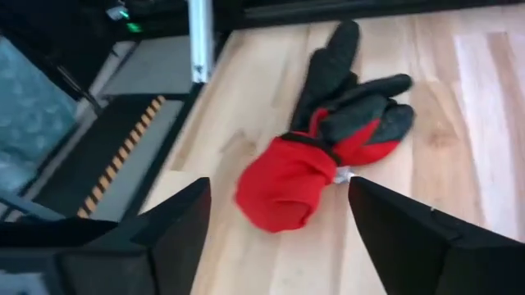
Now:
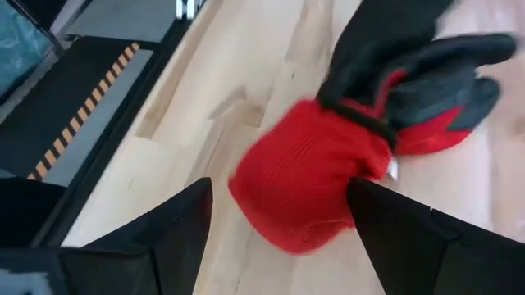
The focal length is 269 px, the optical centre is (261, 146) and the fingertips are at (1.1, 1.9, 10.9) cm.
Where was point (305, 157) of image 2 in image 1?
[278, 170]
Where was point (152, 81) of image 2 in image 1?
[176, 129]
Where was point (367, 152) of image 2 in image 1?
[314, 162]
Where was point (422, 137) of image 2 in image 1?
[353, 150]
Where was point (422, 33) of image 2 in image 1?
[338, 85]
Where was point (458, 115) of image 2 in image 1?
[374, 132]
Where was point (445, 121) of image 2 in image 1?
[366, 138]
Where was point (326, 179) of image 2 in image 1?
[293, 184]
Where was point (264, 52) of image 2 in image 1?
[256, 103]
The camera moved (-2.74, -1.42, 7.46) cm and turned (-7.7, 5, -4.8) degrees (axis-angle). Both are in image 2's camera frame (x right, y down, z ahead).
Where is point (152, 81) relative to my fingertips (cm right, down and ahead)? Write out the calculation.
Match in image 1: (176, 129)
Lens distortion: small
Corrected for the turn = (176, 129) rotated by (7.7, -5, 4.8) degrees = (151, 83)
Disparity in y = 83 − 81 = 2 px, too small to triangulate
Estimated depth ≈ 21.9 cm
Right of the camera = (x − centre x) × depth / focal length = (152 − 261) × 21.9 / 269 = -8.9 cm
Down from the camera = (y − centre y) × depth / focal length = (81 − 146) × 21.9 / 269 = -5.3 cm
From the fingertips = (right, down, depth) − fingertips = (-8.9, -5.3, 21.9) − (1.1, 1.9, 10.9) = (-10.0, -7.2, 11.0) cm
Between the fingers? no
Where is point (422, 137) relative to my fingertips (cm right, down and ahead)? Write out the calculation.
Match in image 1: (353, 150)
Lens distortion: small
Corrected for the turn = (353, 150) rotated by (7.7, -5, 4.8) degrees = (329, 121)
Disparity in x = 329 − 422 = -93 px
Pixels from centre = 329 − 261 = 68 px
Depth = (focal length × move right − pixels from centre × move ahead) / disparity = (269 × (-2.74) − 68 × 7.46) / (-93) = (-737.06 − 507.28) / (-93) = -1244.34 / (-93) = 13.4 cm
Right of the camera = (x − centre x) × depth / focal length = (422 − 261) × 13.4 / 269 = 8.0 cm
Down from the camera = (y − centre y) × depth / focal length = (137 − 146) × 13.4 / 269 = -0.4 cm
From the fingertips = (right, down, depth) − fingertips = (8.0, -0.4, 13.4) − (1.1, 1.9, 10.9) = (6.9, -2.3, 2.5) cm
Between the fingers? no
